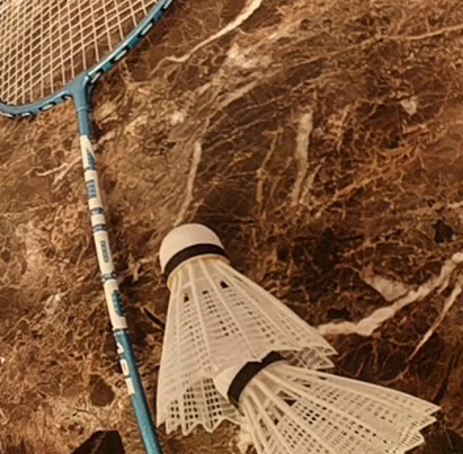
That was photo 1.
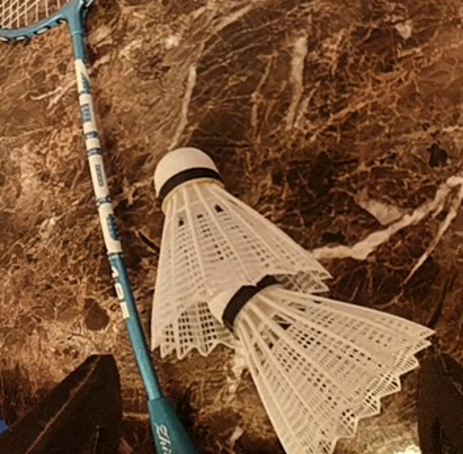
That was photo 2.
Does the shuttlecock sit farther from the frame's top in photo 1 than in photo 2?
Yes
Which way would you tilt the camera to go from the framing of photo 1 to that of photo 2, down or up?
Down
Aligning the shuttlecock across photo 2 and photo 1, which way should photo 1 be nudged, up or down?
Up
